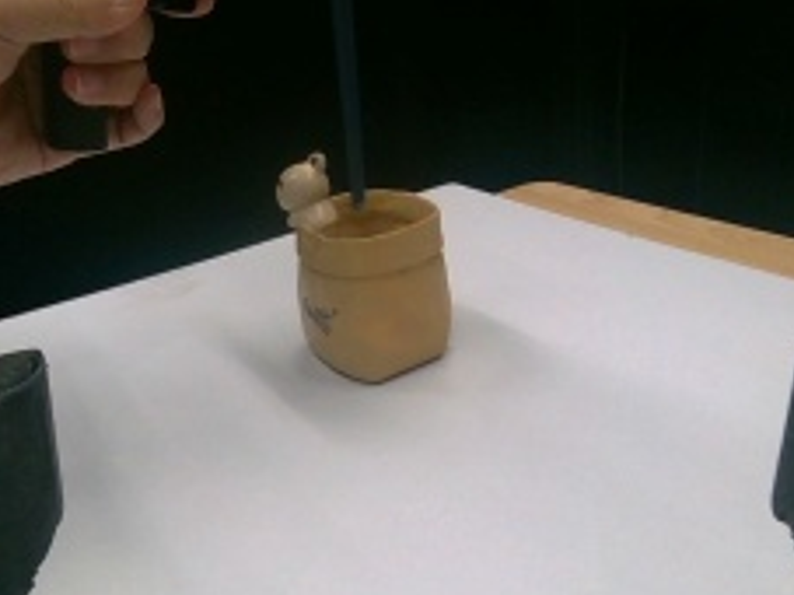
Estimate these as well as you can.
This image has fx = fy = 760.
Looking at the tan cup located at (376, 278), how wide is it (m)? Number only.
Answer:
0.073
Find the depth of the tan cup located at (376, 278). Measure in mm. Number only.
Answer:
355
